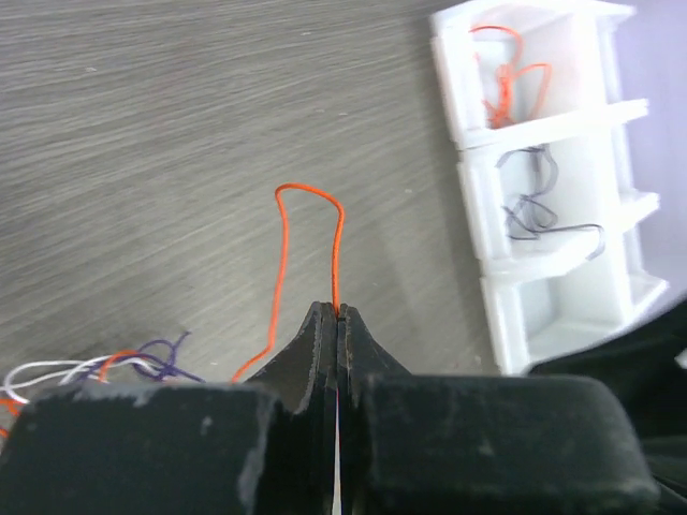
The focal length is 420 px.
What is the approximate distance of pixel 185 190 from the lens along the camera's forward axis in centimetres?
25.8

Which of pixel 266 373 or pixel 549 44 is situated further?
pixel 549 44

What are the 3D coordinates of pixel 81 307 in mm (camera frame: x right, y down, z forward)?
(-142, 26, 224)

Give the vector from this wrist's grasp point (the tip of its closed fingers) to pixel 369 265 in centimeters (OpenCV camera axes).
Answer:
(2.4, -1.4, 19.8)

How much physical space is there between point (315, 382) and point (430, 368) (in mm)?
335

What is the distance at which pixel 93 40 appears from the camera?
0.229m

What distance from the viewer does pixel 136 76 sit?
242mm

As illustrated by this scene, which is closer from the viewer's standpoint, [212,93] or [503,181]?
[212,93]

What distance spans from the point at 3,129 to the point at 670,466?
0.363 metres

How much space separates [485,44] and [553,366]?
343 millimetres

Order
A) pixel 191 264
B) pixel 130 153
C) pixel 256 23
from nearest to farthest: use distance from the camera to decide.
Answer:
pixel 130 153 → pixel 191 264 → pixel 256 23

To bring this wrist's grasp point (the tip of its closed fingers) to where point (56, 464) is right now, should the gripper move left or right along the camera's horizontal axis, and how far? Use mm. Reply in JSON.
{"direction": "left", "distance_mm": 17}

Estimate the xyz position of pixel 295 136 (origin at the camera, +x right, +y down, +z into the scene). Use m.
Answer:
(-0.035, -0.089, 0.306)

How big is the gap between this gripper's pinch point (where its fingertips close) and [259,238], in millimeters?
153

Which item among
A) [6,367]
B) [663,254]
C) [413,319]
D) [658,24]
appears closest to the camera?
[6,367]

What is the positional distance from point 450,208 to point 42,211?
1.066ft

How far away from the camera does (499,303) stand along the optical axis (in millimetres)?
401

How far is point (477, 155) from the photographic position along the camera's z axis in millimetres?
376

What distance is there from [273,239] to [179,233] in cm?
6.3

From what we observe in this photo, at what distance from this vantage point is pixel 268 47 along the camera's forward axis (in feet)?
0.961

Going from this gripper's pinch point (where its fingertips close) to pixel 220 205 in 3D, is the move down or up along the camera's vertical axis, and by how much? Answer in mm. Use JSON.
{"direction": "up", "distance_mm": 53}

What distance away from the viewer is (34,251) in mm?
212

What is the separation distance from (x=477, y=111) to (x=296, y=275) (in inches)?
8.55

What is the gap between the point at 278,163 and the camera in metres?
0.297

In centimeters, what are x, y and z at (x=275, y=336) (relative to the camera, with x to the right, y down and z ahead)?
(-4.8, 5.4, 29.5)

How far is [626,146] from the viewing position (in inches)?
23.65
